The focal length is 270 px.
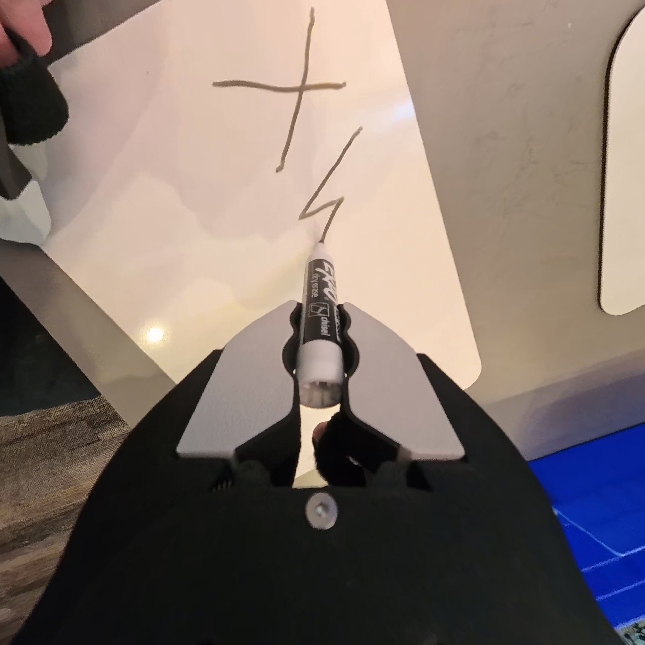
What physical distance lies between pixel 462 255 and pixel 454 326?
2.36 inches

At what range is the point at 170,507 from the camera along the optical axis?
2.08 inches

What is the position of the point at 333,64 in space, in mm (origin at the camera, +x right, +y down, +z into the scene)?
(6, -139, 146)

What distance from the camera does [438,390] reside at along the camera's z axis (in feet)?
0.265

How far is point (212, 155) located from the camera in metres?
0.152

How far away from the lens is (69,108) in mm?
134

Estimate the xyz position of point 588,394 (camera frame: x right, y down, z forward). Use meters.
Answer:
(0.298, 0.081, 0.303)

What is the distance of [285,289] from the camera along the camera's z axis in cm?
19.1

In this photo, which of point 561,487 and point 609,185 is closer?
point 609,185

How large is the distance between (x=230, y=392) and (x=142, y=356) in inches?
5.96

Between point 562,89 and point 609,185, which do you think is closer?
point 562,89

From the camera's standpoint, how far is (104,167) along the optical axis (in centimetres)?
14.6

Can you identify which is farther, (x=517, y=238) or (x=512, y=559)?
(x=517, y=238)

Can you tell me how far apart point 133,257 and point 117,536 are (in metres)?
0.161

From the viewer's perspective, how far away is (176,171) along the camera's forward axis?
152 millimetres

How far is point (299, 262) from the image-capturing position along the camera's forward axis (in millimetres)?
185

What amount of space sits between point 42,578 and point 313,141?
2.281 m

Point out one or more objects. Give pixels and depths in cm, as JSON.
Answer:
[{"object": "zigzag stroke", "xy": [332, 203], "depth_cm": 17.4}, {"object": "marker", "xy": [319, 314], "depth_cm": 11.1}, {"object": "cross", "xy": [298, 88], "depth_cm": 14.8}, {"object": "board", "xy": [174, 209], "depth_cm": 16.0}]
